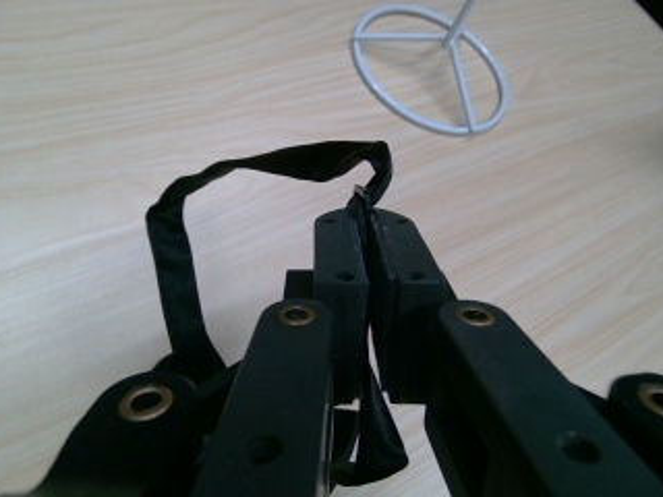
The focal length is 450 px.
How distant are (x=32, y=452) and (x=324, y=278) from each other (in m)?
0.173

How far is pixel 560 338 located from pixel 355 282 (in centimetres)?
25.5

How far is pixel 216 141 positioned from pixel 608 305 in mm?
288

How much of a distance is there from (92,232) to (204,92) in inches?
4.69

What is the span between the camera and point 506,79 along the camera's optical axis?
1.278 feet

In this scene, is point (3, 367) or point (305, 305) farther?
point (3, 367)

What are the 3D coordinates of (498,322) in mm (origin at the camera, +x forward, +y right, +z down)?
(74, 28, 12)

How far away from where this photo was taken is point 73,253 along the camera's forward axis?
0.221 meters

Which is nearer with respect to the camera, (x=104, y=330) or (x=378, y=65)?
(x=104, y=330)

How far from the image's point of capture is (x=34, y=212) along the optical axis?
0.735ft

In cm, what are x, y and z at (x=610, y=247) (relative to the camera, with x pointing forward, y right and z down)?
(34.2, 21.3, -0.1)

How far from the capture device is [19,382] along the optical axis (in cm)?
19.1

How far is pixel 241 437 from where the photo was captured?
0.052 metres

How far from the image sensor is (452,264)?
28.8cm

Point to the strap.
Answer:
(173, 241)

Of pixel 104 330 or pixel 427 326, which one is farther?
pixel 104 330

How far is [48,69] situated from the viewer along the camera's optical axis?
264mm

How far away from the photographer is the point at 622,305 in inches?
12.57
